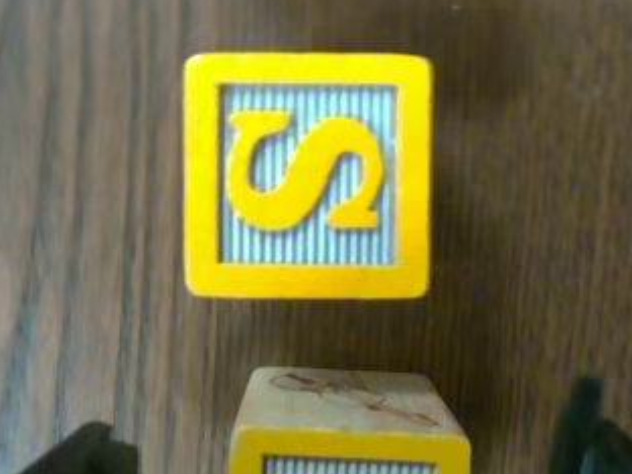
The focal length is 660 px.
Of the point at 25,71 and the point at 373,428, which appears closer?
the point at 373,428

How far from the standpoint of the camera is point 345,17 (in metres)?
0.110

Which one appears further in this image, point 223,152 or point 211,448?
point 211,448

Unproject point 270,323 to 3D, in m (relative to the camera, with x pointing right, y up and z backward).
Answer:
(-0.008, -0.015, -0.113)

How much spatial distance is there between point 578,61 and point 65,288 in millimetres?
96

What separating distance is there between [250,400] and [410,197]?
3.8cm

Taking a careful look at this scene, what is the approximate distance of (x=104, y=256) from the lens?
0.368 feet

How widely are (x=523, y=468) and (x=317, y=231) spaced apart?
64 mm

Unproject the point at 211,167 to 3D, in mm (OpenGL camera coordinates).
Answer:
(-13, 9, -81)

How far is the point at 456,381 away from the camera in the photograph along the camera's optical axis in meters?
0.114

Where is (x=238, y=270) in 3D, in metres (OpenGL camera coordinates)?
(-0.010, -0.004, -0.082)

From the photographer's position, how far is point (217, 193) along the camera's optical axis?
8.1 centimetres

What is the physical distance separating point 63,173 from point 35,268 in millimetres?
17

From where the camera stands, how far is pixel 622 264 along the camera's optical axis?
0.373 feet

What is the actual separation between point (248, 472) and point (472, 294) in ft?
0.167

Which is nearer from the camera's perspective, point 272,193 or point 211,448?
point 272,193

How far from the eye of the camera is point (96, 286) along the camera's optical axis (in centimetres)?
11.3

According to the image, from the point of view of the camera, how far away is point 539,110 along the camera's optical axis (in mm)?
112

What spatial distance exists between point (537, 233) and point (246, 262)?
56 mm

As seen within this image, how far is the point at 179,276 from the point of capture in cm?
11.3

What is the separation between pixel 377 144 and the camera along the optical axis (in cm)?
8.1
